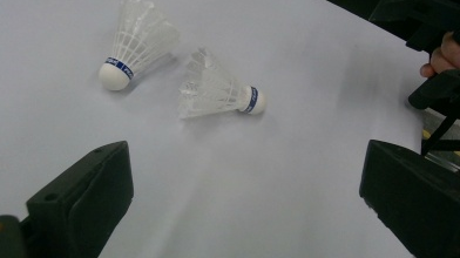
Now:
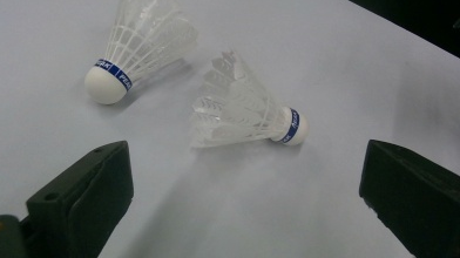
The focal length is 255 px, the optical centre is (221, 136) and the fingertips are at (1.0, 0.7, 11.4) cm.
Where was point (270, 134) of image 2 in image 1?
[237, 106]
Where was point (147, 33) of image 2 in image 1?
[142, 36]
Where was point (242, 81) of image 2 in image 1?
[211, 68]
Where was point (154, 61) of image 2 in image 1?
[148, 57]
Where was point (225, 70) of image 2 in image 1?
[202, 61]
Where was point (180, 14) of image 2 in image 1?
[165, 21]
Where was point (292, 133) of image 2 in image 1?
[252, 104]
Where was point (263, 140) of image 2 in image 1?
[233, 111]
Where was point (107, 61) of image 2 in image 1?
[114, 59]
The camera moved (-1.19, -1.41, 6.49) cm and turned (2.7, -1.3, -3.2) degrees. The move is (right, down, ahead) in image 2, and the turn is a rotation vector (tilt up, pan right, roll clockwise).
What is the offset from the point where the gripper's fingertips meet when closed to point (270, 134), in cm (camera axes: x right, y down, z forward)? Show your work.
Same point in image 1: (237, 106)
Lens distortion: small
With the camera's turn undone = (237, 106) rotated by (-2.7, 1.3, 3.2) degrees = (244, 119)
Parallax in x = 244 − 270 = -26 px
Pixels from centre = 244 − 221 = 23 px
Depth = (focal length × move right − pixels from centre × move ahead) / parallax = (255 × (-1.19) − 23 × 6.49) / (-26) = (-303.45 − 149.27) / (-26) = -452.72 / (-26) = 17.4 cm
Right of the camera = (x − centre x) × depth / focal length = (270 − 221) × 17.4 / 255 = 3.3 cm
Down from the camera = (y − centre y) × depth / focal length = (134 − 136) × 17.4 / 255 = -0.1 cm
From the fingertips = (right, down, depth) − fingertips = (3.3, -0.1, 17.4) − (1.0, 0.7, 11.4) = (2.3, -0.8, 6.0) cm
Between the fingers? no
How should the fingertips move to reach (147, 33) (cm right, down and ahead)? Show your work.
Same point in image 1: (142, 36)
Lens distortion: small
With the camera's turn undone = (142, 36) rotated by (-2.7, 1.3, 3.2) degrees = (155, 46)
Parallax in y = 46 − 33 = 13 px
Pixels from centre = 46 − 136 = -90 px
Depth = (focal length × move down − pixels from centre × move ahead) / parallax = (255 × (-1.41) − (-90) × 6.49) / 13 = (-359.55 − (-584.1)) / 13 = 224.55 / 13 = 17.3 cm
Right of the camera = (x − centre x) × depth / focal length = (147 − 221) × 17.3 / 255 = -5.0 cm
Down from the camera = (y − centre y) × depth / focal length = (33 − 136) × 17.3 / 255 = -7.0 cm
From the fingertips = (right, down, depth) − fingertips = (-5.0, -7.0, 17.3) − (1.0, 0.7, 11.4) = (-6.0, -7.7, 5.9) cm
Between the fingers? no
